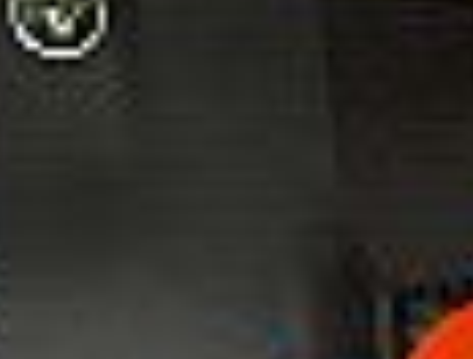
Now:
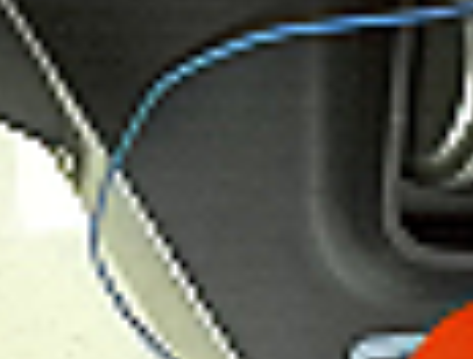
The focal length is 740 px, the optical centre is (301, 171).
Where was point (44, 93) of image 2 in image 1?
out of view
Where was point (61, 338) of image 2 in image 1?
out of view
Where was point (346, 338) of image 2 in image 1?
out of view
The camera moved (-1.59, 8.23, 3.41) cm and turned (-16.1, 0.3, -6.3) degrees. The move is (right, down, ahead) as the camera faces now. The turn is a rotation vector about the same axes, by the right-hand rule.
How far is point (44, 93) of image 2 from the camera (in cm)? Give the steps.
Same point in image 1: out of view, so can't triangulate
Depth by eye ≈ 39.4 cm
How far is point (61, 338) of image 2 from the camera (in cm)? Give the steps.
Same point in image 1: out of view, so can't triangulate
Depth by eye ≈ 73.2 cm
